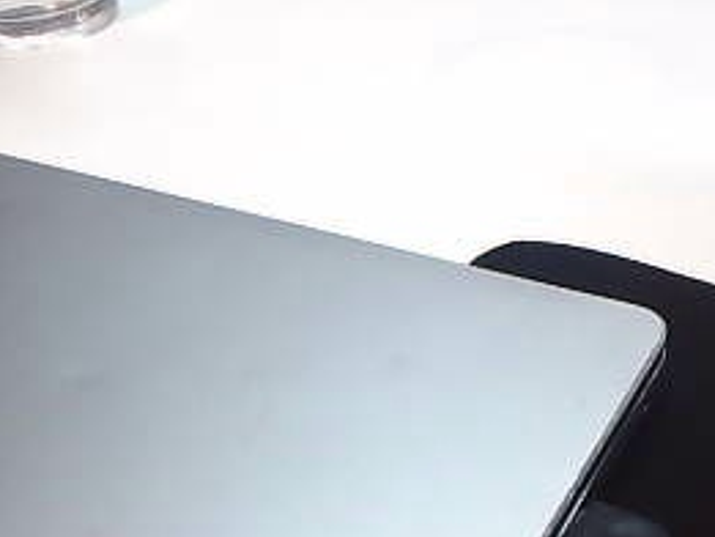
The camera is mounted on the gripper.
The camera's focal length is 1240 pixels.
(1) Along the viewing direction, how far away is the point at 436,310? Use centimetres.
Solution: Roughly 30.0 centimetres from the viewpoint.
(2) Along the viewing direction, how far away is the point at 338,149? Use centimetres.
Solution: Roughly 42.3 centimetres from the viewpoint.
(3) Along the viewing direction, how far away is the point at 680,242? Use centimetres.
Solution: Roughly 36.3 centimetres from the viewpoint.
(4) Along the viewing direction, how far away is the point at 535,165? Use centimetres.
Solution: Roughly 40.5 centimetres from the viewpoint.
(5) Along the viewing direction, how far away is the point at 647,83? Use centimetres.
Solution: Roughly 44.7 centimetres from the viewpoint.
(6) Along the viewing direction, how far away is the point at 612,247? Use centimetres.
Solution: Roughly 36.3 centimetres from the viewpoint.
